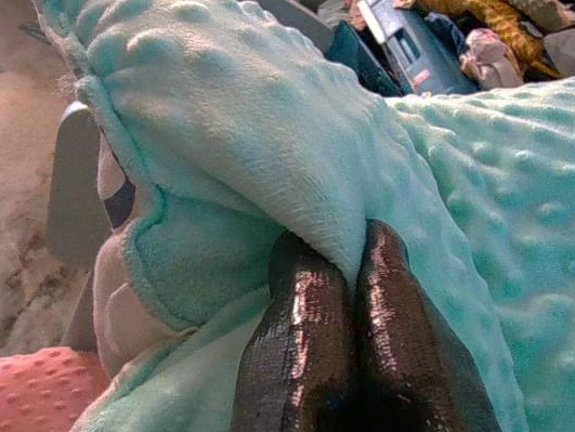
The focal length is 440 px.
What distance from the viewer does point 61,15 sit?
14.0cm

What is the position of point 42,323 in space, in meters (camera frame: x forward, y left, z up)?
(0.826, 0.451, -0.198)

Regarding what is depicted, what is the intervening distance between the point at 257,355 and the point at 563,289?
11.2 centimetres

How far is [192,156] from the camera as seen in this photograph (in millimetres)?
95

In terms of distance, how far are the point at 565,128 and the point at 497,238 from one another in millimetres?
66

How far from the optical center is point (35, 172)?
3.387ft

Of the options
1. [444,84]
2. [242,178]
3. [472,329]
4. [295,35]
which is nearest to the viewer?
[242,178]

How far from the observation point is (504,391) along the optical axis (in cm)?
10.6

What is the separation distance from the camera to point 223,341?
94mm

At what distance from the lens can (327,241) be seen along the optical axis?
0.254 feet

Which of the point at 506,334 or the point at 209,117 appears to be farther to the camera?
the point at 506,334

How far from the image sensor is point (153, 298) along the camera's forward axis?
10.5cm

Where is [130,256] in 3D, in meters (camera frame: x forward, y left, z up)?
(0.105, 0.037, -0.010)

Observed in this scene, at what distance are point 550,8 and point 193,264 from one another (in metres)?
1.109

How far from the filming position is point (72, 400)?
0.445 meters

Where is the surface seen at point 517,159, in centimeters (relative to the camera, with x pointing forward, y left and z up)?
(15.4, -8.3, 2.0)

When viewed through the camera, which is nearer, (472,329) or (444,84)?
(472,329)

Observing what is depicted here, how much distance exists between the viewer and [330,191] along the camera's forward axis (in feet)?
0.270

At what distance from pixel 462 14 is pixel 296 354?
116.8 cm

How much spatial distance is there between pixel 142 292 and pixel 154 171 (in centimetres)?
2.9

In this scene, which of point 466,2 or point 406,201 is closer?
point 406,201

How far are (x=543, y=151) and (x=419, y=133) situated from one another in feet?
0.147

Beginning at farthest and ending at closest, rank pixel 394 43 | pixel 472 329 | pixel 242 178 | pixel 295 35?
pixel 394 43 → pixel 295 35 → pixel 472 329 → pixel 242 178
